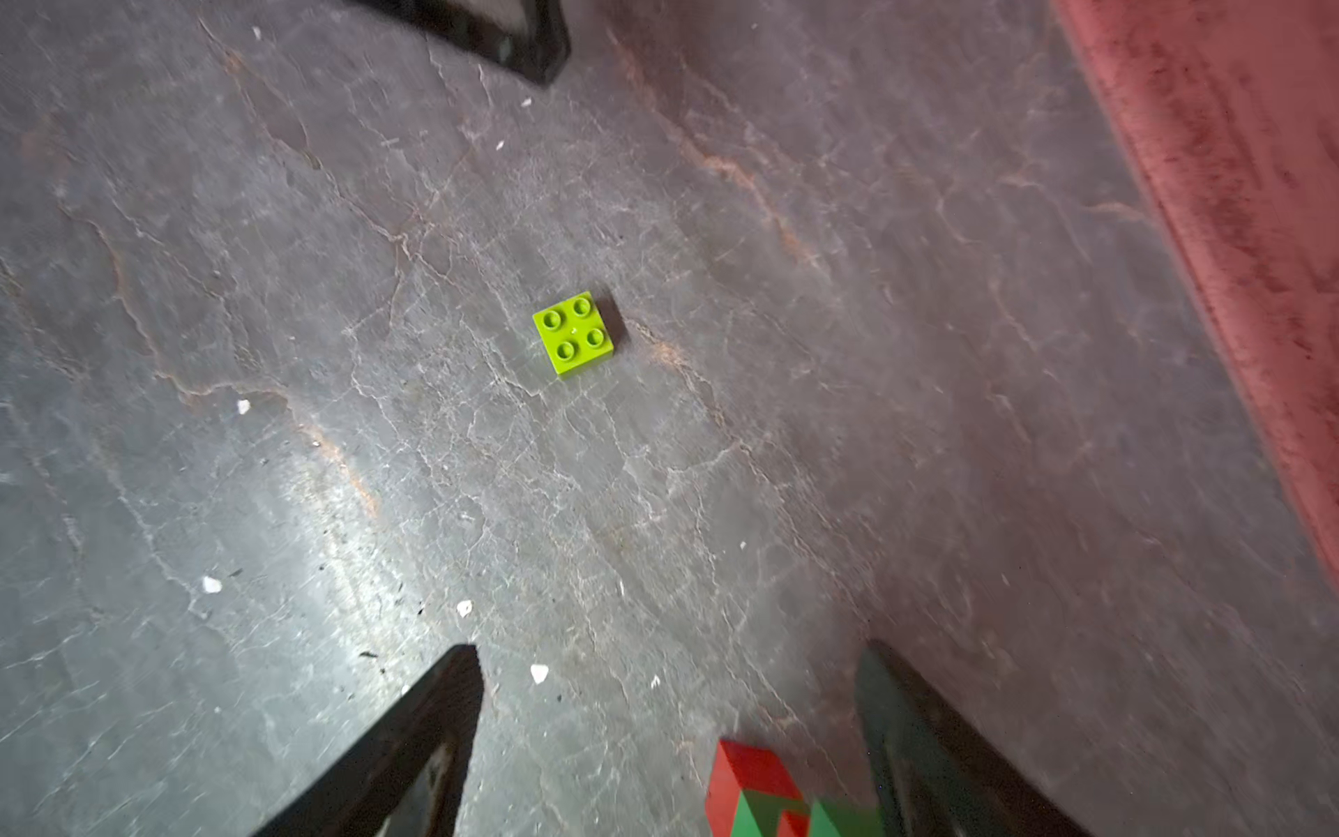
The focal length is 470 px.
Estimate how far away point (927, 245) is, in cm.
29.4
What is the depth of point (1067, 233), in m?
0.31
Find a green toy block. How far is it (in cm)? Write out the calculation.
Pixel: (574, 335)
Opposite edges: (545, 346), (602, 321)
Size in pixels = √((602 - 545)² + (346 - 321)²) = 62 px
Actual size ≈ 3.1 cm
Depth = focal length · actual size / size in pixels = 470 · 3.1 / 62 = 23.5 cm
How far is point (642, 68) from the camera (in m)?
0.28
